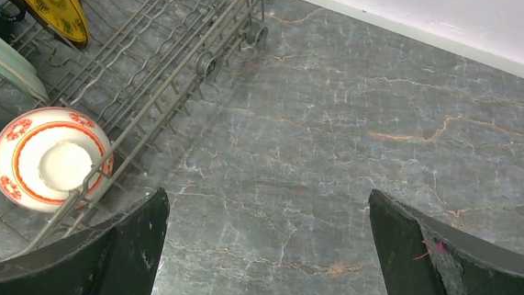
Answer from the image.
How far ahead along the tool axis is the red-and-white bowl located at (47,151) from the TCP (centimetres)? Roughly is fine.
14

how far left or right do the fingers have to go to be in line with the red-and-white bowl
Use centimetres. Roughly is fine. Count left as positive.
+21

